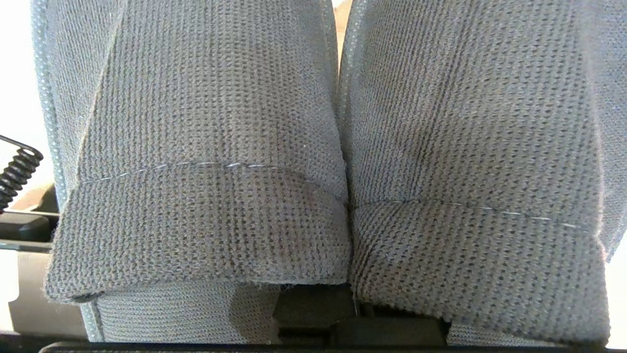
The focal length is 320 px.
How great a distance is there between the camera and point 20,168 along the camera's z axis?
283mm
